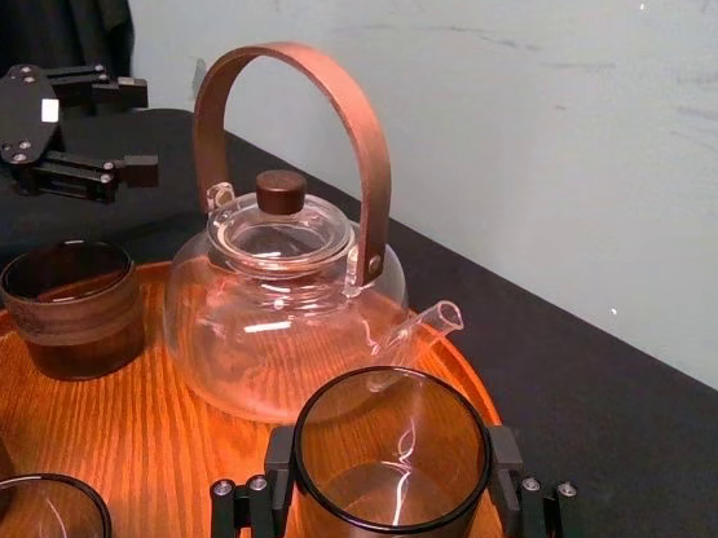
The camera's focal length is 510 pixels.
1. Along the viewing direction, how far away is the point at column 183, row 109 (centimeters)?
Somewhere near 83.5 centimeters.
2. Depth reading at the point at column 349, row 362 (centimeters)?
Approximately 26.3 centimeters.
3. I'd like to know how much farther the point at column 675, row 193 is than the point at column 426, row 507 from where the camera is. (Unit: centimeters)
About 13.4 centimeters further away.
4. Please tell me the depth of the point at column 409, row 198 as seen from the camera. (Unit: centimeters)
Close to 50.9 centimeters.
